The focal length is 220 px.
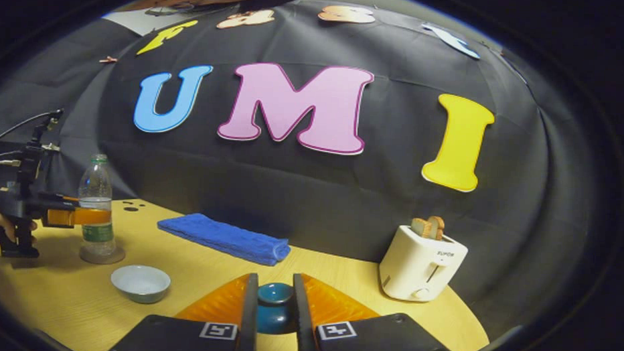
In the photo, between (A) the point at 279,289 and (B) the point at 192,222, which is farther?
(B) the point at 192,222

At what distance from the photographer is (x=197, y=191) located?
598 mm

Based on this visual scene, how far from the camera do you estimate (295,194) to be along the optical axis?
552 millimetres

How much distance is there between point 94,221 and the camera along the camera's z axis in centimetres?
20.4

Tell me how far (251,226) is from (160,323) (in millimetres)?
564

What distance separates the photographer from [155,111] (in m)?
0.59

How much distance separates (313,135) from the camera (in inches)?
20.48

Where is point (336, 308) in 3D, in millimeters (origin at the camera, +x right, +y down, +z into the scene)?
(16, 75, 88)

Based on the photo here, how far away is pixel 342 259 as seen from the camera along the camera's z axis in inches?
21.32

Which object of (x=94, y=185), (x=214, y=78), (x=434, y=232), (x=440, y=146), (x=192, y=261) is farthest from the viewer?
(x=214, y=78)

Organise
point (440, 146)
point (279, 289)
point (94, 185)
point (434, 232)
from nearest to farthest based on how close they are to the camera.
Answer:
point (279, 289) → point (94, 185) → point (434, 232) → point (440, 146)

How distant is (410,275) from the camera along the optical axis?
32.3cm

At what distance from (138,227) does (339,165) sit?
57.1cm

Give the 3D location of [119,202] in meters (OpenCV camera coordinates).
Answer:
(-0.731, 0.095, 0.568)

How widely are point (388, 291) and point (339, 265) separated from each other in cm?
17.1

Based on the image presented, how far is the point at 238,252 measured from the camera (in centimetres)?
43.7

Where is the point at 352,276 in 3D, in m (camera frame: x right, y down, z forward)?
(0.105, 0.262, 0.445)

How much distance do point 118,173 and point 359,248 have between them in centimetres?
99.5

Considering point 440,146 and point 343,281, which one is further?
point 440,146

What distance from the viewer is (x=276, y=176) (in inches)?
21.79

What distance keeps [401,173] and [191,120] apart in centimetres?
62.6

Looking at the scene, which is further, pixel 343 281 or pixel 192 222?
pixel 192 222

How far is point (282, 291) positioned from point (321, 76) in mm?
561
